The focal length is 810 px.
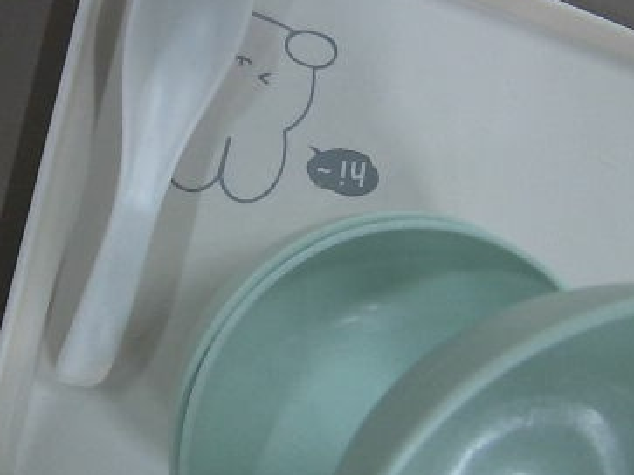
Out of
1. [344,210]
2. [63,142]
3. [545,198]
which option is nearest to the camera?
[63,142]

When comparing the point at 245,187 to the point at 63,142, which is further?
the point at 245,187

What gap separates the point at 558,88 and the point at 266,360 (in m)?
0.16

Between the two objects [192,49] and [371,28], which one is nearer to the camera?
[192,49]

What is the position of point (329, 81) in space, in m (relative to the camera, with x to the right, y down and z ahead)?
(0.004, -0.055, 0.283)

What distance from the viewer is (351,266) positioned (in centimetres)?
27.1

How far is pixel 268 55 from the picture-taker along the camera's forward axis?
27.2 cm

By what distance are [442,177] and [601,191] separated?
0.07 metres

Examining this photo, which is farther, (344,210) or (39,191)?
(344,210)

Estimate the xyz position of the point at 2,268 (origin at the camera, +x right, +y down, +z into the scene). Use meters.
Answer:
(-0.099, 0.010, 0.250)

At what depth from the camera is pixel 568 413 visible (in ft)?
0.69

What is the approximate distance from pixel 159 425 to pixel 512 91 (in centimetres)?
17.9

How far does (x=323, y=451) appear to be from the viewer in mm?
273

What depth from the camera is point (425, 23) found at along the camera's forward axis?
0.964 ft

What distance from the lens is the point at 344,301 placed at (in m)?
0.28

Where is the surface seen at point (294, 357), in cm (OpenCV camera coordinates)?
(-0.8, 3.9, 26.9)

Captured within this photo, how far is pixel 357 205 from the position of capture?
29.6 centimetres

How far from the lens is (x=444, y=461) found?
212 mm

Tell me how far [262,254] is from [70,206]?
6.7 cm

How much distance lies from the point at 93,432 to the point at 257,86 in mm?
129

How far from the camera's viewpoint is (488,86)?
1.013 feet

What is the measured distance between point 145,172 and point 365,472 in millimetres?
123

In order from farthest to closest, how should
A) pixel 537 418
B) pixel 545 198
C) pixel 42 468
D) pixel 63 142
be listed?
pixel 545 198 > pixel 42 468 > pixel 63 142 > pixel 537 418
